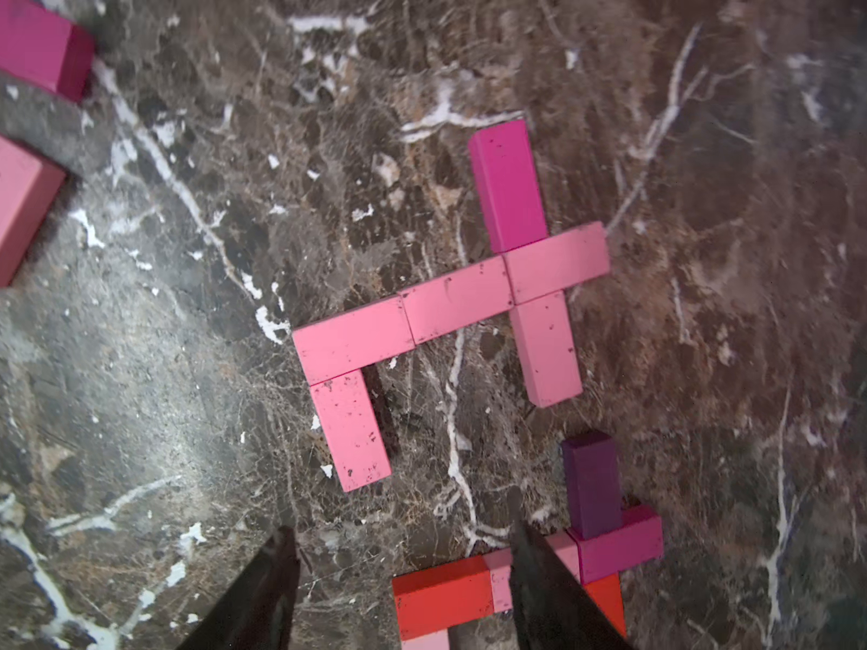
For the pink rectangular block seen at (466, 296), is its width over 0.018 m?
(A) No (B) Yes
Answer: (B)
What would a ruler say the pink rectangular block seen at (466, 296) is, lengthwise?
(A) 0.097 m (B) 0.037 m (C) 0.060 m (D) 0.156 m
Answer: (C)
